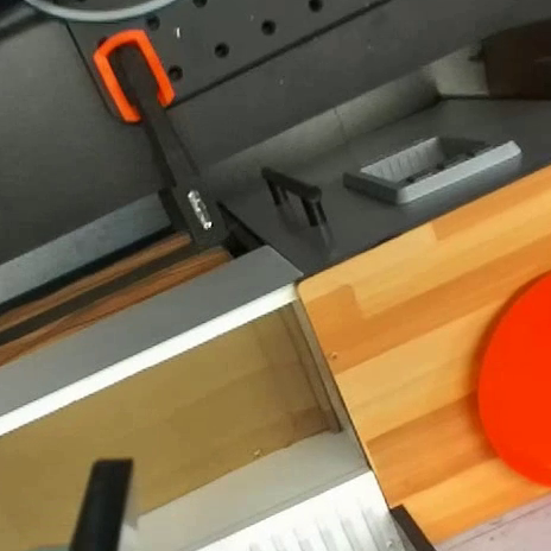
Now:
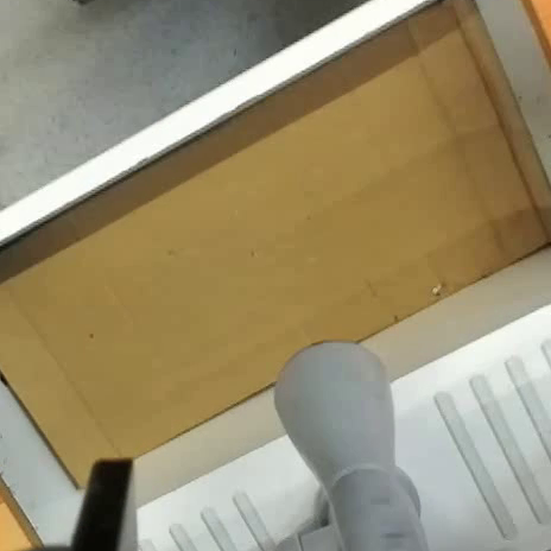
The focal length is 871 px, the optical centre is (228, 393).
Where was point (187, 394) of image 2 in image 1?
hidden
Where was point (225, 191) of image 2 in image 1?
[119, 390]
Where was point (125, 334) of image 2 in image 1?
[45, 477]
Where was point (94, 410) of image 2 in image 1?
[20, 526]
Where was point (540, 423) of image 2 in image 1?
out of view
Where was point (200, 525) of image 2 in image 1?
out of view
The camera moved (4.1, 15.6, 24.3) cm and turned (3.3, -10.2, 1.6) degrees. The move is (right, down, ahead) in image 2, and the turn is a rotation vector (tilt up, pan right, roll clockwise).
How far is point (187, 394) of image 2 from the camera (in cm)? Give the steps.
Match in image 1: hidden, so can't triangulate
Estimated depth ≈ 53.5 cm
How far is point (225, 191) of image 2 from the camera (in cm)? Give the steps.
Match in image 1: (119, 390)
Lens distortion: small
With the camera's turn undone = (119, 390) rotated by (-3.3, 10.2, -1.6) degrees = (275, 441)
Disparity in y = 441 − 191 = 250 px
Pixels from centre = 441 − 393 = 48 px
Depth = (focal length × move down − pixels from centre × move ahead) ÷ disparity = (871 × 15.6 − 48 × 24.3) ÷ 250 = (13587.6 − 1166.4) ÷ 250 = 12421.2 ÷ 250 = 49.7 cm
